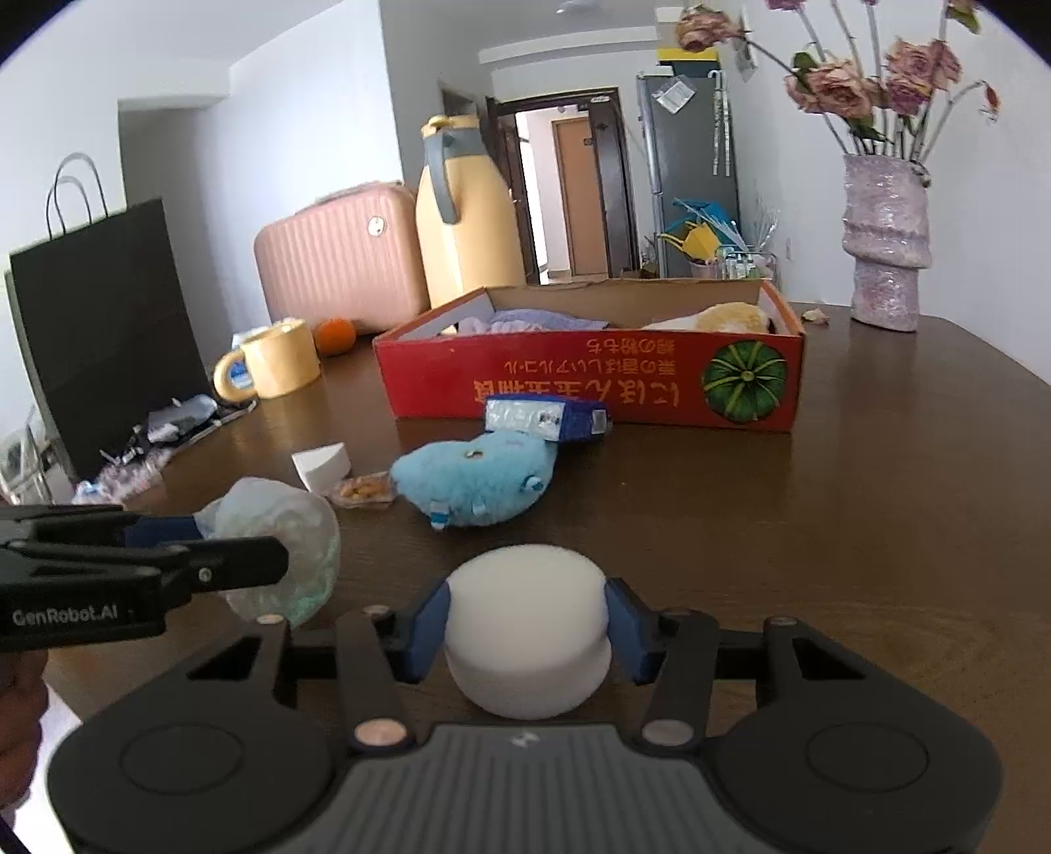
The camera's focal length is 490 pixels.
<question>Toward the fluffy plush toy at [491, 478]: does the pink suitcase at [348, 259] go closer to the camera or farther from the camera?</question>
<answer>closer</answer>
<question>quick one: in the image, would the fluffy plush toy at [491, 478] go down or up to get to the pink suitcase at [348, 259]?</question>
<answer>up</answer>
<question>Given that the fluffy plush toy at [491, 478] won't move, must the matt cardboard box at [651, 378] go left or right to reach it?</question>
<answer>left</answer>
<question>right or left: where does the pink suitcase at [348, 259] have to go to get to the matt cardboard box at [651, 378]?</question>
<answer>right</answer>
<question>Is the pink suitcase at [348, 259] farther from the camera than the matt cardboard box at [651, 378]? Answer farther if so, closer if not.</question>
<answer>farther</answer>
